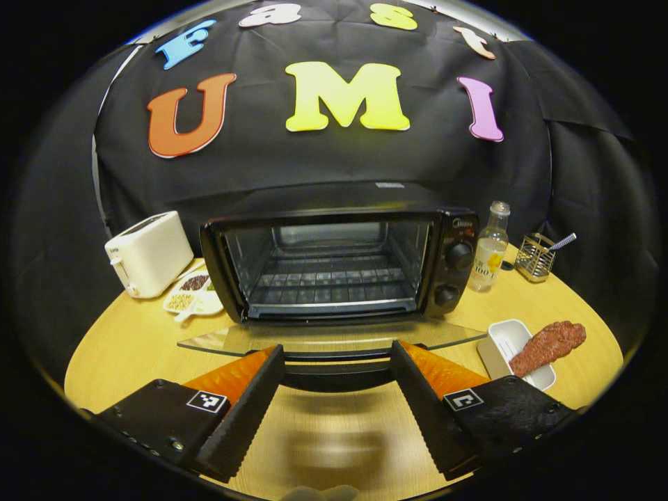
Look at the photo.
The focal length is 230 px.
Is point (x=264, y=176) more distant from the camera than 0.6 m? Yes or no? no
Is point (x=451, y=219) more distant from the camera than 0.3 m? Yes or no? no
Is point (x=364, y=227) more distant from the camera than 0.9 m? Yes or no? no
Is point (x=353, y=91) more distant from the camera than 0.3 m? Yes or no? yes
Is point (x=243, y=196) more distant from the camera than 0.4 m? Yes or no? yes
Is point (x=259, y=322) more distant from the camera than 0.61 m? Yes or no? no
